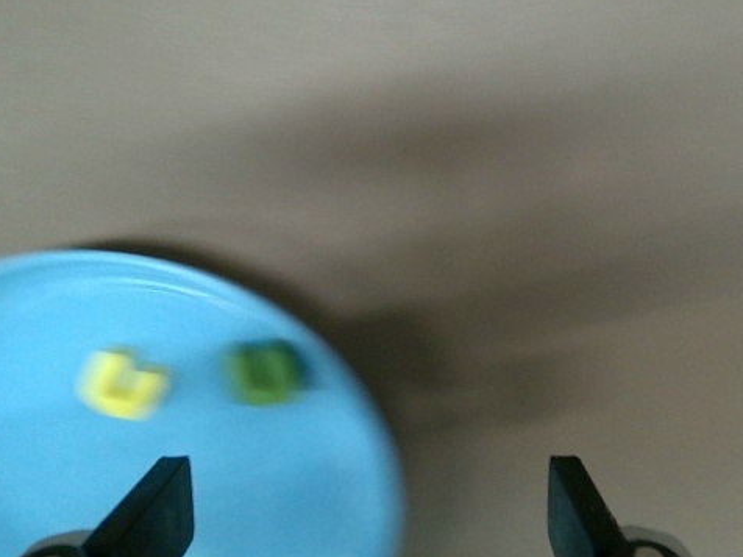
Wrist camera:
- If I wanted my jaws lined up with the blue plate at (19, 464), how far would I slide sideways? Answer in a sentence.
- The lateral move that lines the hand up with the blue plate at (19, 464) is 146 mm left.
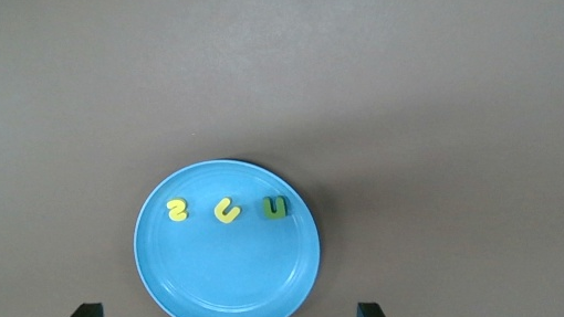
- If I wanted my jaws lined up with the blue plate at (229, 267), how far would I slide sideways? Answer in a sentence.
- The lateral move that lines the hand up with the blue plate at (229, 267) is 23 mm left.
